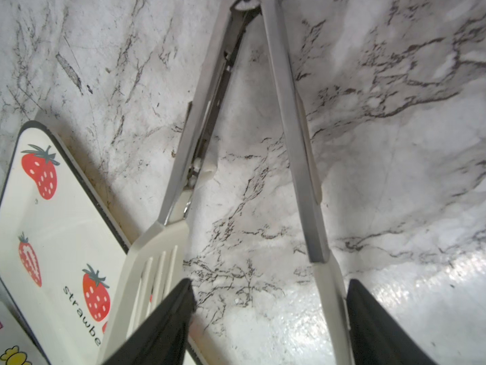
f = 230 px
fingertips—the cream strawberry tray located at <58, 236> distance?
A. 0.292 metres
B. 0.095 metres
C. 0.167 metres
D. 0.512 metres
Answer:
A
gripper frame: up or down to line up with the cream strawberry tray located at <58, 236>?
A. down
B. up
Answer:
A
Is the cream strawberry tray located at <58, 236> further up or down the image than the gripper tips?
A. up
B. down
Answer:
A
